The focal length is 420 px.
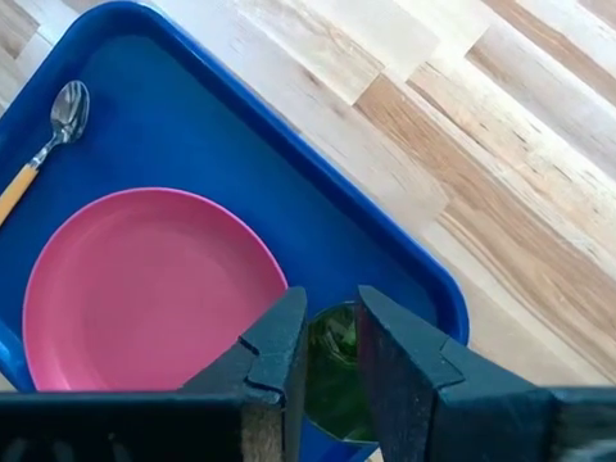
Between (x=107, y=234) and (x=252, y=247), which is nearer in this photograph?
(x=252, y=247)

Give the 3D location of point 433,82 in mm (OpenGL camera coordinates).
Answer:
(106, 126, -357)

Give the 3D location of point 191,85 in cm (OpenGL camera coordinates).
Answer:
(-10.8, 13.5, -38.1)

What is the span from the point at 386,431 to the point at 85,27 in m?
0.431

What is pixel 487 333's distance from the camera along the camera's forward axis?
1.171 ft

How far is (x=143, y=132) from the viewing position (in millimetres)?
388

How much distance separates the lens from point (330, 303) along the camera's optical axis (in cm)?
37.1

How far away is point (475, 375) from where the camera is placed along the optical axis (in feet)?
0.206

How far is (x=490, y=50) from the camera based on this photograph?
0.351m

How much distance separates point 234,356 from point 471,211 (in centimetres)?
32.8

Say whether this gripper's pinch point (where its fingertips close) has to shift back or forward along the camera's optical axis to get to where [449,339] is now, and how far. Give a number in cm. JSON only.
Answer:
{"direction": "back", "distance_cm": 3.4}

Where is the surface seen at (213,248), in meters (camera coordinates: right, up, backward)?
(-0.085, -0.016, -0.372)

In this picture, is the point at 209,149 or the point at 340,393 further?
the point at 209,149

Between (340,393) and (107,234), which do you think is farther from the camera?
(107,234)

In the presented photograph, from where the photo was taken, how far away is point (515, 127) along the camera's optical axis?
13.78 inches

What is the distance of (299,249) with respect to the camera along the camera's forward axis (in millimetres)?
374

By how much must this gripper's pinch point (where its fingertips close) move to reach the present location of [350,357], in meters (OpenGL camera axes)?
(0.028, -0.086, -0.235)

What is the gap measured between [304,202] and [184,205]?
10.6 cm

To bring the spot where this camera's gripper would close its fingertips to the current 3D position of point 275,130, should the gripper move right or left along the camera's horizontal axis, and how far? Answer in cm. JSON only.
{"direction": "left", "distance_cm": 3.6}

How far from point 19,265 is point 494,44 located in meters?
0.488

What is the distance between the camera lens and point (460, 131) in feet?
1.167

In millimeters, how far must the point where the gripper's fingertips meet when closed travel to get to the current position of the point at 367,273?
262

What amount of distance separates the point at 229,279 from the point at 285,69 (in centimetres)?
19.4

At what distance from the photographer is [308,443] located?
0.375 m

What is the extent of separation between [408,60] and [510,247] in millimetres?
180
